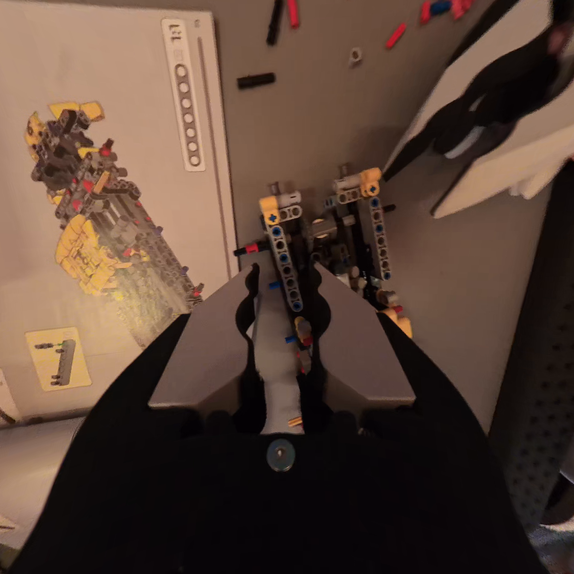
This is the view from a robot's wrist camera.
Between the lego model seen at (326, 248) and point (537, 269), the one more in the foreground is the lego model seen at (326, 248).
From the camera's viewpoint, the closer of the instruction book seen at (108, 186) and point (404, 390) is point (404, 390).
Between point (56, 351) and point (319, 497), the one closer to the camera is point (319, 497).
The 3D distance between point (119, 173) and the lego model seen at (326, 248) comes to 6 inches.
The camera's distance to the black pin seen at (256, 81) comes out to 6 inches.
